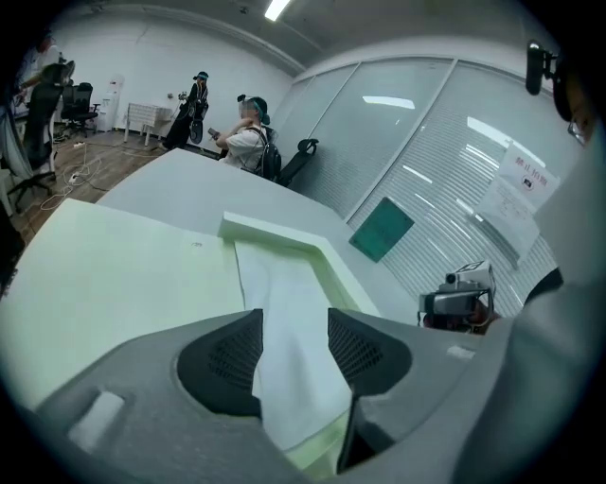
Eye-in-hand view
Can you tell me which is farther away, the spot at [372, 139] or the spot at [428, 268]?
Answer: The spot at [372, 139]
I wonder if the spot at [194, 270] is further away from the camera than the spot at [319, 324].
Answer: Nope
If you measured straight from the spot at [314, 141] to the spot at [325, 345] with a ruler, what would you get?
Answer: 1496 millimetres
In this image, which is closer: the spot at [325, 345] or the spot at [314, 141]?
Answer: The spot at [325, 345]
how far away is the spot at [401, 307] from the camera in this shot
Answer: 428 millimetres
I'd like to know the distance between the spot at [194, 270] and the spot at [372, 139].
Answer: 1254 millimetres
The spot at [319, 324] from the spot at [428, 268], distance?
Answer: 690 millimetres
